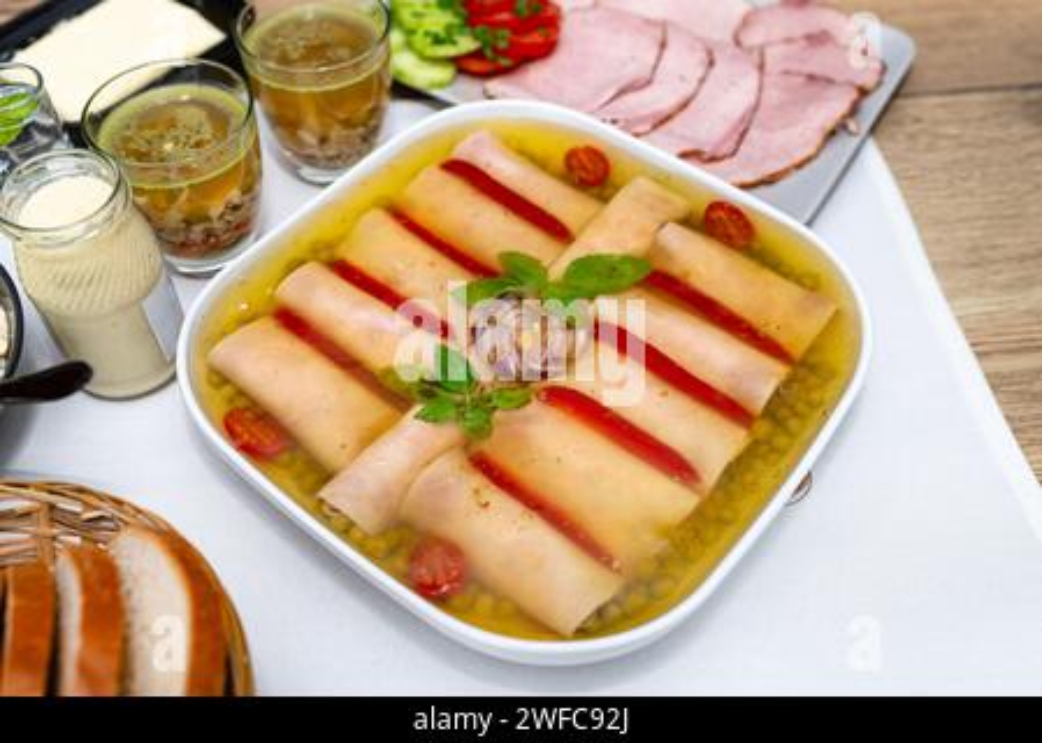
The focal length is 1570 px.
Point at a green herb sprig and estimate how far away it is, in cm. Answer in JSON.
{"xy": [567, 286], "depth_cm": 81.0}
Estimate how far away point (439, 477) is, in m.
0.76
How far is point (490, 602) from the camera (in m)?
0.74
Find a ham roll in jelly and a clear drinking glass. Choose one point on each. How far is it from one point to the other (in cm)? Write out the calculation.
Ham roll in jelly: pixel (509, 546), depth ≈ 73.8 cm
Clear drinking glass: pixel (184, 156), depth ≈ 84.2 cm
Difference across the image ≈ 26.4 cm
Depth difference = 84.2 - 73.8 = 10.4 cm
Straight-line distance = sqrt(difference across the image^2 + depth difference^2) = sqrt(26.4^2 + 10.4^2) = 28.4 cm
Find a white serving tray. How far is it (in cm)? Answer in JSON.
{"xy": [370, 567], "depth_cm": 72.4}
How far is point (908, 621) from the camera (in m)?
0.75
